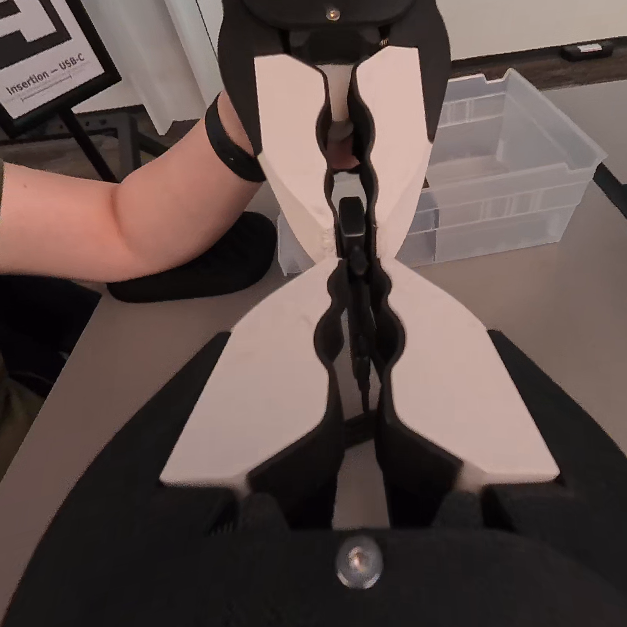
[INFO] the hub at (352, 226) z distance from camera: 139 millimetres.
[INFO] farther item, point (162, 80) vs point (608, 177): Point (162, 80).
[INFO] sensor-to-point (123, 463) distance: 73 millimetres.
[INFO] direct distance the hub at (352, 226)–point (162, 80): 2842 millimetres.
